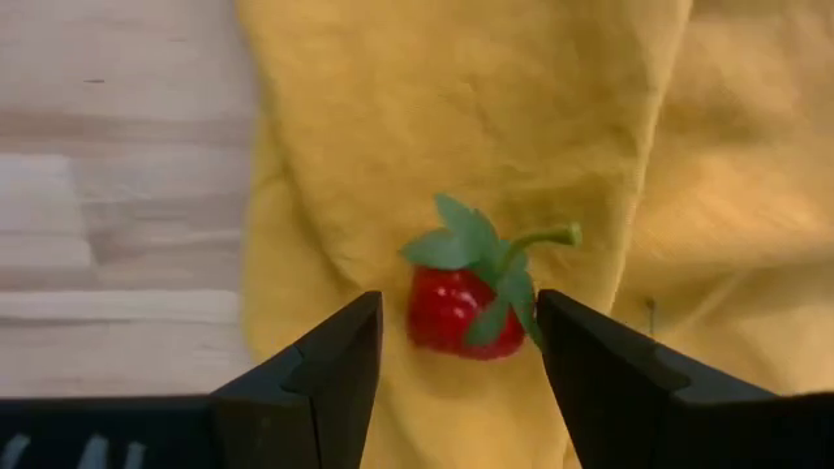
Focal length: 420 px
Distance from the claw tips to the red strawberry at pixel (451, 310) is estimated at 0.3 in.
